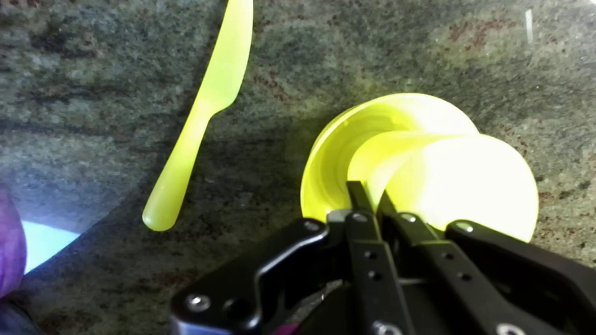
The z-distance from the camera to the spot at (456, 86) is 24 cm.
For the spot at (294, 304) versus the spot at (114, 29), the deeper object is the spot at (114, 29).
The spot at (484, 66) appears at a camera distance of 24 cm.
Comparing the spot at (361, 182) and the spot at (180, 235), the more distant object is the spot at (180, 235).
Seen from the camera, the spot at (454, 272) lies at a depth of 9 cm.
